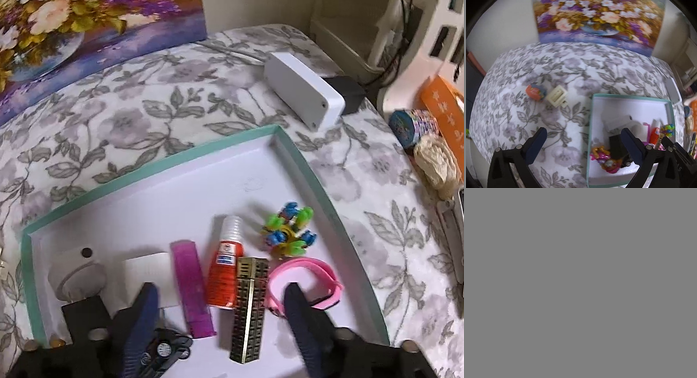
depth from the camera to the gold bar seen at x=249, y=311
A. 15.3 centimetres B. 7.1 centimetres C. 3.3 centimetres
A

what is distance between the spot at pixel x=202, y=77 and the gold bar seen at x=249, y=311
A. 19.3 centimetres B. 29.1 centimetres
B

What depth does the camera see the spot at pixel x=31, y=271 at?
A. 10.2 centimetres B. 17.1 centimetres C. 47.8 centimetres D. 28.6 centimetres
B

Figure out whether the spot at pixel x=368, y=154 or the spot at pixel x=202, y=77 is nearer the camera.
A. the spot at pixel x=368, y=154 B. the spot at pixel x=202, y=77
A

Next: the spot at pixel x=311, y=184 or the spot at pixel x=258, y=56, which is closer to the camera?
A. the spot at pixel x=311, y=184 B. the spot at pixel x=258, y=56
A

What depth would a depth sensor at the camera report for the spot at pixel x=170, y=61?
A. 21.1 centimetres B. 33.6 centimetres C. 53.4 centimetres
B

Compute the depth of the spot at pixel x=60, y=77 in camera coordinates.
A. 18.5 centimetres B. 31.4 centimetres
B

